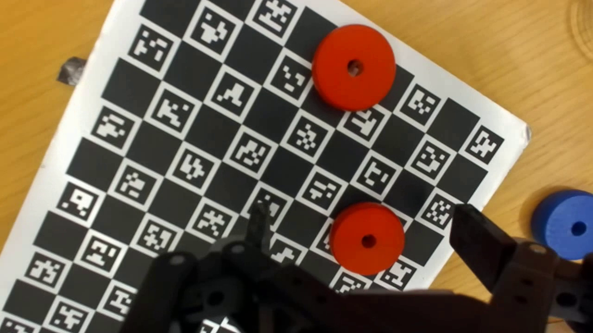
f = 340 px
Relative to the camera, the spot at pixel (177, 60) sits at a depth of 15.1 cm.
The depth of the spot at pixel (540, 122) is 17.7 cm.
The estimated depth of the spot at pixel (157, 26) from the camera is 14.7 cm.
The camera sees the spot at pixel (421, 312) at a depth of 8.8 cm.
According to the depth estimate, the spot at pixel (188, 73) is 15.3 cm from the camera.
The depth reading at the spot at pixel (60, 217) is 16.2 cm.
